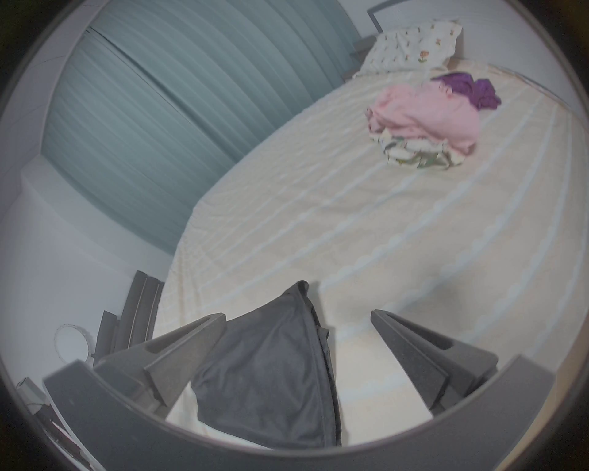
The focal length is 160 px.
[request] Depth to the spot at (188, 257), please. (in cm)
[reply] about 67 cm
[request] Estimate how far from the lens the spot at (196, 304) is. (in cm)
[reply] about 42 cm
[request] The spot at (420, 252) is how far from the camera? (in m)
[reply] about 0.17 m
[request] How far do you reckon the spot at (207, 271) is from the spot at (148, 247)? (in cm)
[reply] about 212 cm
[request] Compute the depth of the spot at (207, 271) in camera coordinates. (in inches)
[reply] about 19 in
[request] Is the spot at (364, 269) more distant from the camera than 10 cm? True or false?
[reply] true
